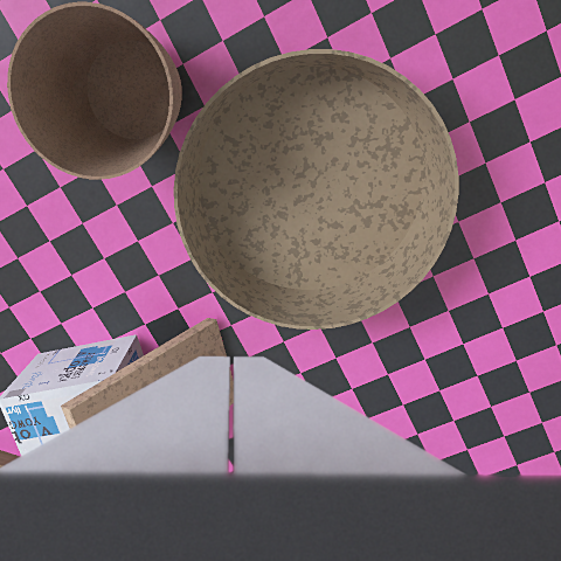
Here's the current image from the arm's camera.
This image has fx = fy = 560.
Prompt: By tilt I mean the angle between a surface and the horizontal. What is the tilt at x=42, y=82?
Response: 84 deg.

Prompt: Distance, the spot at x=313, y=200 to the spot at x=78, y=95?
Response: 124 millimetres.

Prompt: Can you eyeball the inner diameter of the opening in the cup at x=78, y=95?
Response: 61 millimetres.

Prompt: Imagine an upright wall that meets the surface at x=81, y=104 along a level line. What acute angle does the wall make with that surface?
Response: 9 deg.

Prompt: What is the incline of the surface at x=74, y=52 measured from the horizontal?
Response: 82 deg.

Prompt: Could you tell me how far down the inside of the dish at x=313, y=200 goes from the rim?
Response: 37 millimetres.

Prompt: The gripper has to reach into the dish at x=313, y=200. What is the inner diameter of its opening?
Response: 120 millimetres.

